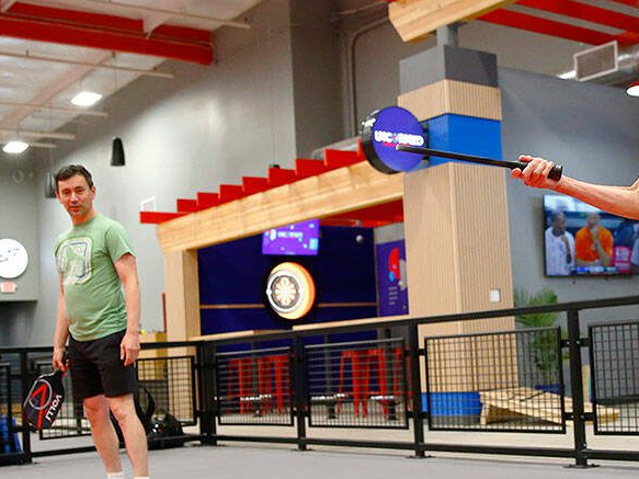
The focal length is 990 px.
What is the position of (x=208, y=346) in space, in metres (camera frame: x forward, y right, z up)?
(8.92, -0.96, -0.95)

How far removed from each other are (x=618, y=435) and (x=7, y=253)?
19.6 m

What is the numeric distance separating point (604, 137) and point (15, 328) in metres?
16.7

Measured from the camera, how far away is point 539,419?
6762 mm

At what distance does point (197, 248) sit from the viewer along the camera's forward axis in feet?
48.1

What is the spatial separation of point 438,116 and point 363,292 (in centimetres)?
717

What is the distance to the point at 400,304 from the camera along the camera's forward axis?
15531 mm

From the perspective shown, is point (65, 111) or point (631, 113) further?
point (65, 111)

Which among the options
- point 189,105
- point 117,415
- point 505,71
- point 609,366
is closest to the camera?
point 117,415

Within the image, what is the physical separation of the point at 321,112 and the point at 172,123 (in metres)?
4.05

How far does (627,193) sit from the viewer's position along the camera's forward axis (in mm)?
2648

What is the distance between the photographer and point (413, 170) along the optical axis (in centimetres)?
968

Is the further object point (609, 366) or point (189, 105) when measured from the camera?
point (189, 105)

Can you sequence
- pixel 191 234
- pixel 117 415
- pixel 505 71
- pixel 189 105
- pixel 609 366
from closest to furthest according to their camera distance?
pixel 117 415 < pixel 609 366 < pixel 505 71 < pixel 191 234 < pixel 189 105

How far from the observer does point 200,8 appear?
1665 cm

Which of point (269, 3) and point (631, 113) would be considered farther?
point (269, 3)

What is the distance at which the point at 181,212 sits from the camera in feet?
46.8

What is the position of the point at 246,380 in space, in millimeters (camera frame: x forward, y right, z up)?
(9021, -646, -1272)

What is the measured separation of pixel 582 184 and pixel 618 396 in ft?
11.8

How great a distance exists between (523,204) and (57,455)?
5101 mm

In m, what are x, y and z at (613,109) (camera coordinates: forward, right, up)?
(11.11, 3.36, 1.50)

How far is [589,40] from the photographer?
10.9 meters

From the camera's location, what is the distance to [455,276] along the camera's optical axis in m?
9.37
